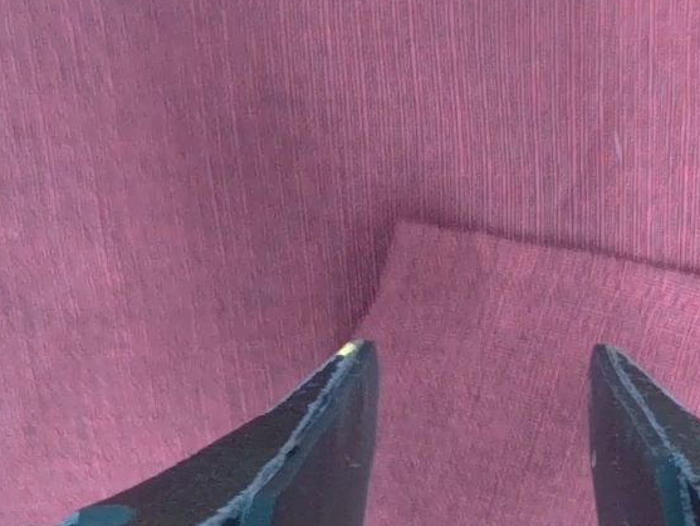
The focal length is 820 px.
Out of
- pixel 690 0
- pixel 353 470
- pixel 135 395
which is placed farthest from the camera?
pixel 135 395

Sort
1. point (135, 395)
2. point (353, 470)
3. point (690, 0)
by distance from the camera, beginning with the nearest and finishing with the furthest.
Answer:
point (353, 470) < point (690, 0) < point (135, 395)

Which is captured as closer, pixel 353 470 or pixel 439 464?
pixel 353 470

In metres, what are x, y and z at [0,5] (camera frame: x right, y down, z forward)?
(-0.066, -0.049, 0.169)

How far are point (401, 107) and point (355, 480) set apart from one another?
0.081 meters

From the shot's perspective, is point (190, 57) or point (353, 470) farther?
point (190, 57)

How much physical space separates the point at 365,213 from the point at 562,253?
4.5cm

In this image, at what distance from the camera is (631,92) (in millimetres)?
170

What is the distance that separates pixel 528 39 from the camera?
168mm

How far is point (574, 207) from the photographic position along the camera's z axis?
0.176 m

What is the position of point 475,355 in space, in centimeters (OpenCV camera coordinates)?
(2.9, 2.1, 18.4)

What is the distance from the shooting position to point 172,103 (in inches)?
6.80

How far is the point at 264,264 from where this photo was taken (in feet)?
0.592

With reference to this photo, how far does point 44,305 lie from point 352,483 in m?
0.092

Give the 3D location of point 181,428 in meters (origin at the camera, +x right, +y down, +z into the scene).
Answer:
(-0.036, 0.037, 0.189)

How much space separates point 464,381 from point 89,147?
93 millimetres

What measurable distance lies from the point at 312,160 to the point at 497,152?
0.128 ft

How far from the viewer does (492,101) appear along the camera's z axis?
171 mm

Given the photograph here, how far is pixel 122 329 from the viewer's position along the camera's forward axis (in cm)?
18.4

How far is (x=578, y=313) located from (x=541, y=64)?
0.185 feet

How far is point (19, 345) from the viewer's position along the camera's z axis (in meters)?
0.185

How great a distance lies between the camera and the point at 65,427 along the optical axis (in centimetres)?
19.0
